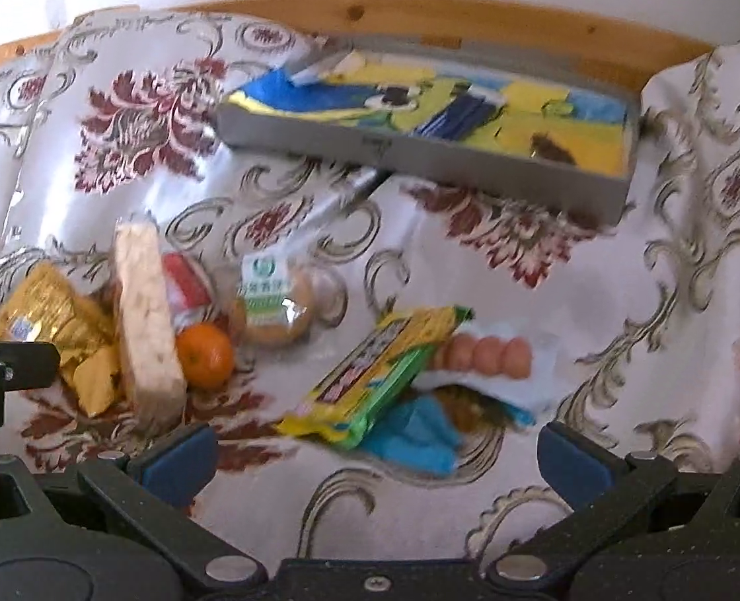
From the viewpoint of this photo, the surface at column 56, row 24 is 71.7 cm away.
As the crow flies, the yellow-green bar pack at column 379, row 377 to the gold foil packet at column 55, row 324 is 19.5 cm.
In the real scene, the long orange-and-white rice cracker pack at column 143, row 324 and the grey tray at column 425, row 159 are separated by 22.2 cm, point to point.
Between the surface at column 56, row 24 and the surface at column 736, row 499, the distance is 111.1 cm.
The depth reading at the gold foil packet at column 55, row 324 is 25.2 cm.
